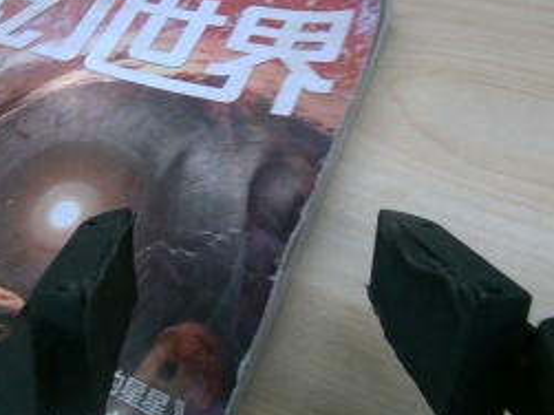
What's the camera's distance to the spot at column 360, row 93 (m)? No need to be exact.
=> Estimated at 0.15 meters.
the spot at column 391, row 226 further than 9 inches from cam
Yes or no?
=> No.
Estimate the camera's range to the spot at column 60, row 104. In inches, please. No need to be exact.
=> It's roughly 6 inches from the lens.
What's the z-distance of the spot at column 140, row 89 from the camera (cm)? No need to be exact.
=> It's roughly 16 centimeters from the lens.
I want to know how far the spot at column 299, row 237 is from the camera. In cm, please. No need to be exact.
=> Estimated at 13 centimeters.
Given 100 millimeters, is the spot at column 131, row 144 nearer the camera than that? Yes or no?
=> No.
